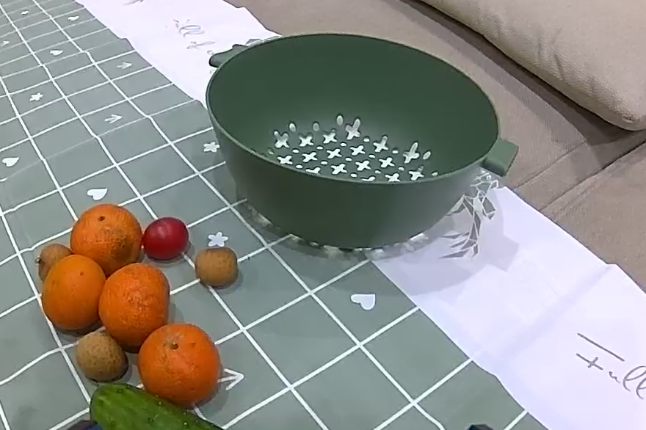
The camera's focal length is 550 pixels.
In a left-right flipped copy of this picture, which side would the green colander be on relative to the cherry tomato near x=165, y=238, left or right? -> left
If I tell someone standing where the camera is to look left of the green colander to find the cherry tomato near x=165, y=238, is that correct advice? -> yes
